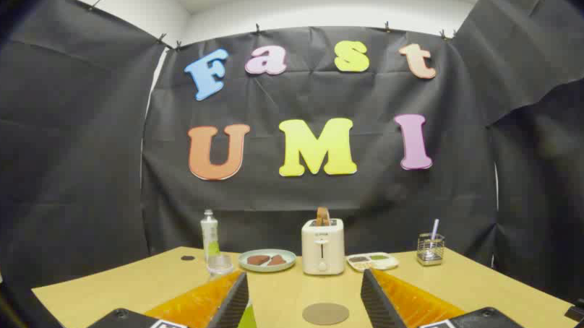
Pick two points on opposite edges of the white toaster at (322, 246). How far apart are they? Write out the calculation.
True size ≈ 12.1 cm
Edge pixels: (301, 246), (344, 246)
Apparent size = 344 - 301 = 43 px
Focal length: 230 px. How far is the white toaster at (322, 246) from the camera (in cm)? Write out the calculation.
Depth = focal length * true size / apparent size = 230 * 12.1 / 43 = 64.7 cm
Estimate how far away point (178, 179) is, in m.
1.00
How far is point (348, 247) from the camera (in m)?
0.94
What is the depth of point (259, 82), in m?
1.07
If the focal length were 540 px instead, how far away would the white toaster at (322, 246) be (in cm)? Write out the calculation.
Depth = focal length * true size / apparent size = 540 * 12.1 / 43 = 152.0 cm
